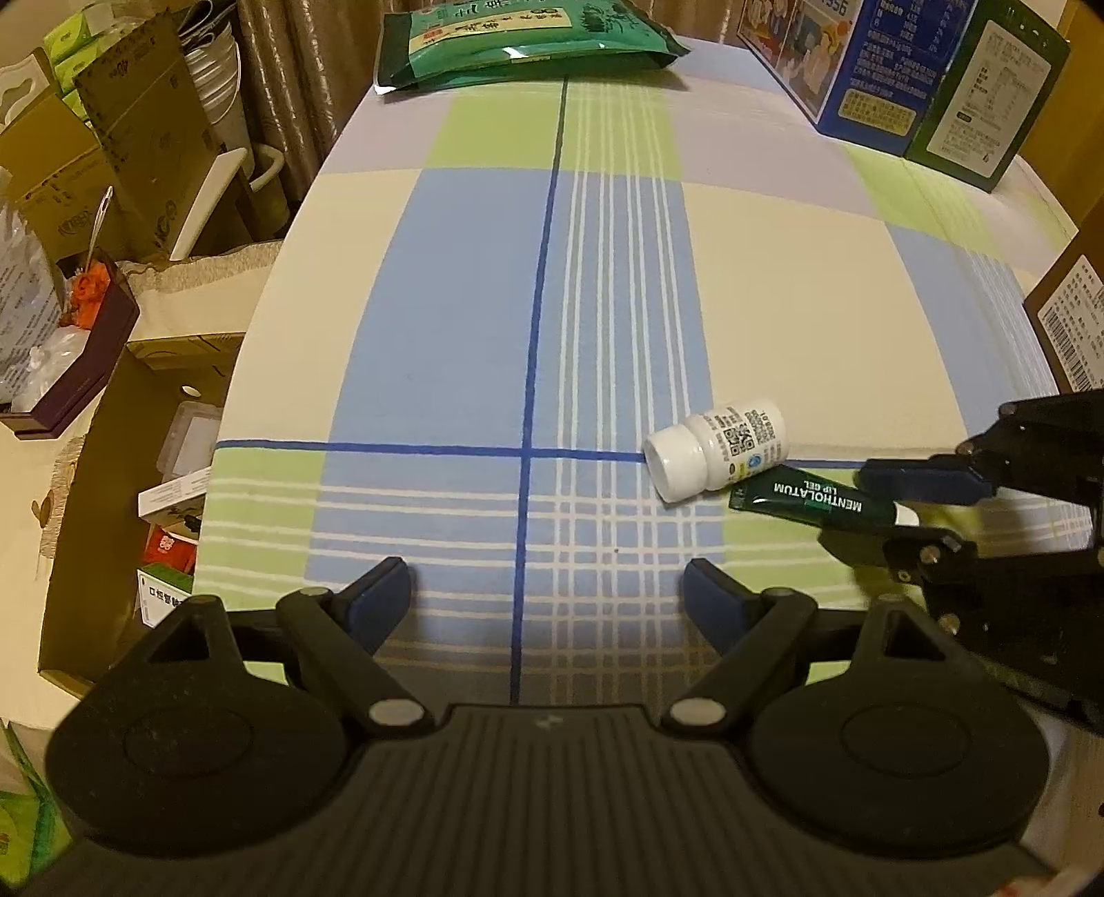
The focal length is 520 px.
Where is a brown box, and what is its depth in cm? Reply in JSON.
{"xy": [159, 132], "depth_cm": 58.4}
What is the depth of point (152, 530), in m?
0.408
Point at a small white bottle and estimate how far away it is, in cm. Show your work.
Position in the image: (718, 446)
Endpoints: (705, 412), (727, 483)
Span in pixels = sqrt((727 - 705)^2 + (483 - 412)^2) = 74 px
True span ≈ 2.5 cm
Depth = focal length * true span / span in pixels = 520 * 2.5 / 74 = 17.6 cm
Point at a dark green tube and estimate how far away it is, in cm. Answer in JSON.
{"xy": [787, 493], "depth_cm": 16.8}
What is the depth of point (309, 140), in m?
1.115
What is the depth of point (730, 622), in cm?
11.2
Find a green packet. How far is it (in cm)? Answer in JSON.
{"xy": [450, 45], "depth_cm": 27.1}
